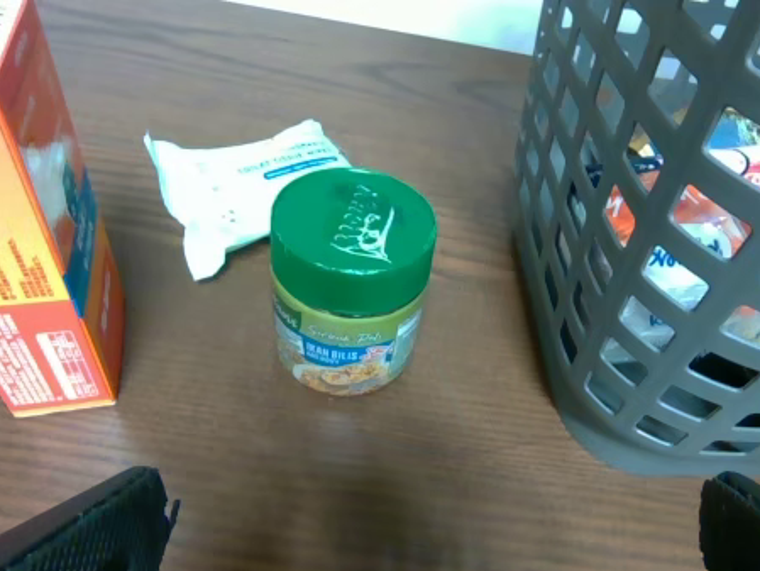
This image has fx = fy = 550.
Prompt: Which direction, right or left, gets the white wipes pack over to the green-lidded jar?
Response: right

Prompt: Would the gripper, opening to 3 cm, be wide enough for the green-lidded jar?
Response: nope

